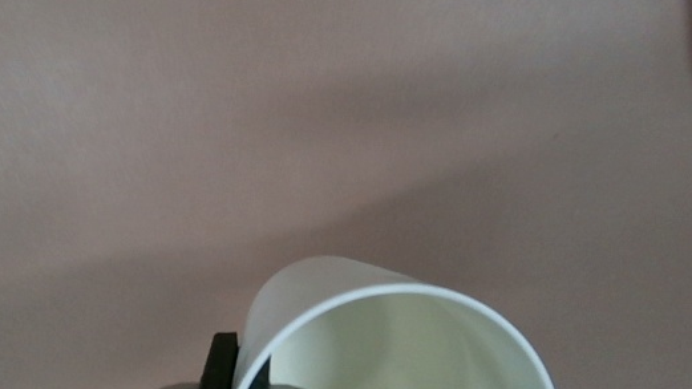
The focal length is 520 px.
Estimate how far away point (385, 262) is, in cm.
31.1
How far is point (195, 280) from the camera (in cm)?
30.5
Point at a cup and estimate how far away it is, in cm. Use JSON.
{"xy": [415, 381], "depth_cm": 18.5}
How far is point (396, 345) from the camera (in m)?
0.196
